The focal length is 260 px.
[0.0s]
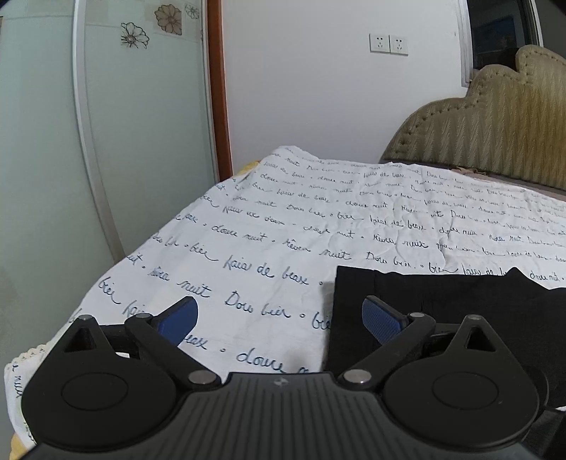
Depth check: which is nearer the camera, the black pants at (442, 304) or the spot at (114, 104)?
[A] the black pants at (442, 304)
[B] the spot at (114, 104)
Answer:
A
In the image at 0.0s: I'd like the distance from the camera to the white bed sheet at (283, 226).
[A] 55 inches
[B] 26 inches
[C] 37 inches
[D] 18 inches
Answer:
D
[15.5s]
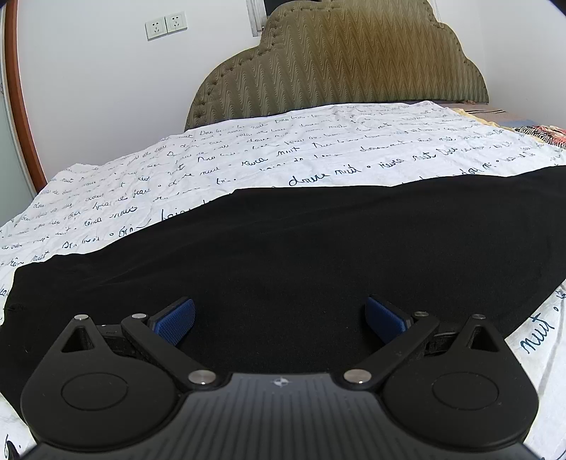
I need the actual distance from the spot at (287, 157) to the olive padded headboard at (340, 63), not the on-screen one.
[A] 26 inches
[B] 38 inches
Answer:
B
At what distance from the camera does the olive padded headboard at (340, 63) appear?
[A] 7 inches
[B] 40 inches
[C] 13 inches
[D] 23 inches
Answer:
B
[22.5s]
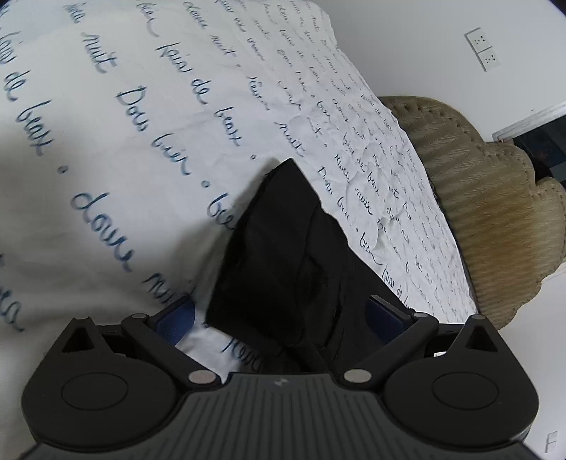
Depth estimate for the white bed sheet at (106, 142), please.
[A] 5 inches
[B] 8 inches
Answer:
A
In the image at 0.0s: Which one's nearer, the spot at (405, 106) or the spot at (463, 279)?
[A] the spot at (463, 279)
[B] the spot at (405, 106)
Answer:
A
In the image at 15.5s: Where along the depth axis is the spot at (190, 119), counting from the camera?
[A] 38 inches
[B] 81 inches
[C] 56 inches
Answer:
A
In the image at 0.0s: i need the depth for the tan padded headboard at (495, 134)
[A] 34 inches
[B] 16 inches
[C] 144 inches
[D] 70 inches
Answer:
A
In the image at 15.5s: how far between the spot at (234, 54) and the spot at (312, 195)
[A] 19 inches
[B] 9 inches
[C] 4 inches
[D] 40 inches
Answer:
D
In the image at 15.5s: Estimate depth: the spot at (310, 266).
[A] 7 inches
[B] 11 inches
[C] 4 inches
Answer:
A
